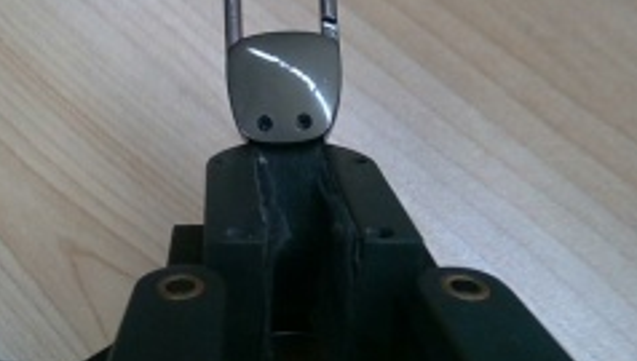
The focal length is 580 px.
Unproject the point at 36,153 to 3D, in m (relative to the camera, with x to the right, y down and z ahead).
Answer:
(-0.082, -0.008, 0.160)

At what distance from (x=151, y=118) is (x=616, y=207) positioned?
13.7cm

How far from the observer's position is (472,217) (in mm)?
173

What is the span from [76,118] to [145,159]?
2.5cm

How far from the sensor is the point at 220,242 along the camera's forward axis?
2.83 inches

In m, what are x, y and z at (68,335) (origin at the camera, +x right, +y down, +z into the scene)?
(-0.068, 0.042, 0.151)

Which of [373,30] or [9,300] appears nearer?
[9,300]

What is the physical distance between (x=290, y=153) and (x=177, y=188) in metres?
0.087

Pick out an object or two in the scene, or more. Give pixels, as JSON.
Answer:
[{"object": "silver metal clasp", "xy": [282, 33]}]

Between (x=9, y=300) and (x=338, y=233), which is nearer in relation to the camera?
(x=338, y=233)

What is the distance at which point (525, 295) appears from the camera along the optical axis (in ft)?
0.558

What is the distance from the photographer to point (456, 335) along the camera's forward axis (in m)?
0.065

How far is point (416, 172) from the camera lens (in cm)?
17.4

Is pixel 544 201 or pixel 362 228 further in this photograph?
pixel 544 201

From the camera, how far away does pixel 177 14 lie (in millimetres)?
176

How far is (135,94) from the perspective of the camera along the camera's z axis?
0.168 m

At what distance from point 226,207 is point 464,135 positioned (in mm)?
116

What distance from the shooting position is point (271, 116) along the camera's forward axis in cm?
8.2
